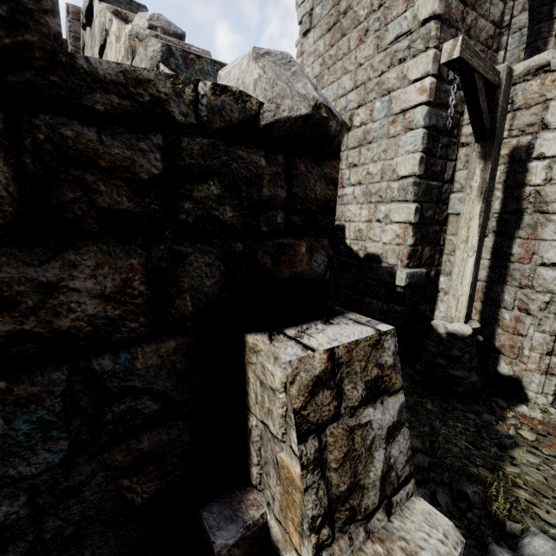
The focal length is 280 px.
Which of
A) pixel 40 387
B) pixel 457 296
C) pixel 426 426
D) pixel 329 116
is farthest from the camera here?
pixel 457 296

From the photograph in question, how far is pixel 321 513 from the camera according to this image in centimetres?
126

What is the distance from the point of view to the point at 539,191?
4.41m

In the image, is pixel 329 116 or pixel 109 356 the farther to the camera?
pixel 329 116

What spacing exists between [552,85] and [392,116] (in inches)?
90.2

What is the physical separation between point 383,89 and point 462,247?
11.9ft

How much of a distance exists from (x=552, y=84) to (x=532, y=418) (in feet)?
16.7

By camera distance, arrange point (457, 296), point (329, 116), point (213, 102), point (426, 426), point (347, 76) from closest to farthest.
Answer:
1. point (213, 102)
2. point (329, 116)
3. point (426, 426)
4. point (457, 296)
5. point (347, 76)

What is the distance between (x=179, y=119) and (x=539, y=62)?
602 cm

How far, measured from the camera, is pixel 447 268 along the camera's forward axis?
19.0 ft

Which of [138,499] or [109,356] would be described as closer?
[109,356]

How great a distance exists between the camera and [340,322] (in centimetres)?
167

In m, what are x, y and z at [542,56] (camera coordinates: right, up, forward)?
(4.04, 3.39, 4.25)

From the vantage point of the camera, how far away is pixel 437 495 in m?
2.55

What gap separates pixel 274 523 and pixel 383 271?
5.12 meters

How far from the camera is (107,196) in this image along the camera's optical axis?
1106 mm

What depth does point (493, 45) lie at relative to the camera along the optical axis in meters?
5.33

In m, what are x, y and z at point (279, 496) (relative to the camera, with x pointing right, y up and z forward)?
(0.01, -1.08, 1.38)

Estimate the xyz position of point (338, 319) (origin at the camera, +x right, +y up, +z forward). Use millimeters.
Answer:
(375, -256, 1725)

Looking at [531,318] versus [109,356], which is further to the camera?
[531,318]

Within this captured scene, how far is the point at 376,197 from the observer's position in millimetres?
5914

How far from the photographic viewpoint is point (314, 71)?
749cm

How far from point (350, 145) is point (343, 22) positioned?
280cm
